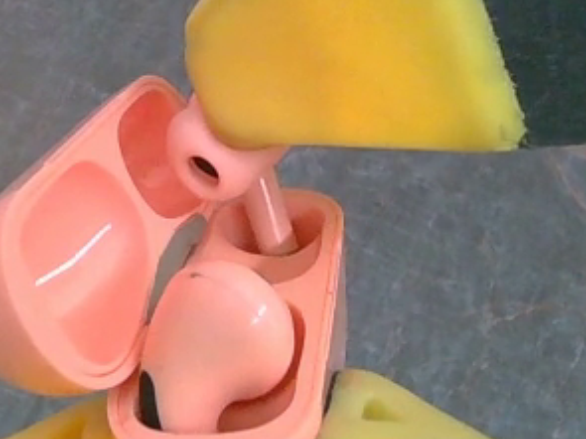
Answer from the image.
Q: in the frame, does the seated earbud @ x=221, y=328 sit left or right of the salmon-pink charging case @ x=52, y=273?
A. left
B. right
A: B. right
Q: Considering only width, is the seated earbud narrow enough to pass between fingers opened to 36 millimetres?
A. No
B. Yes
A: B. Yes
